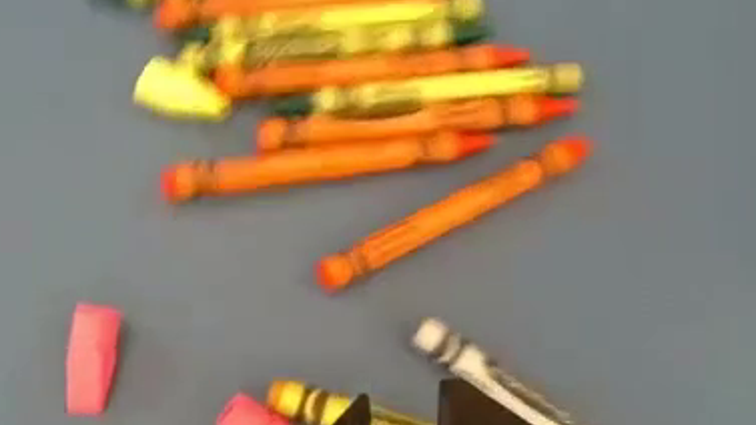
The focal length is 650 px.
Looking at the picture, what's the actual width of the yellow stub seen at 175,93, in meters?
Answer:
0.014 m
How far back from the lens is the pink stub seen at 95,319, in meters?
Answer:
0.158 m
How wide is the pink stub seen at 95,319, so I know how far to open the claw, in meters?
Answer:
0.012 m
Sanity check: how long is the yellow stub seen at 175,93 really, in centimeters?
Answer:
2.6 cm
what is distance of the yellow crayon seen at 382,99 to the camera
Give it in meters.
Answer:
0.184 m
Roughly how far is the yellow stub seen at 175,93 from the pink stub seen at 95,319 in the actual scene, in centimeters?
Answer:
6.7 cm
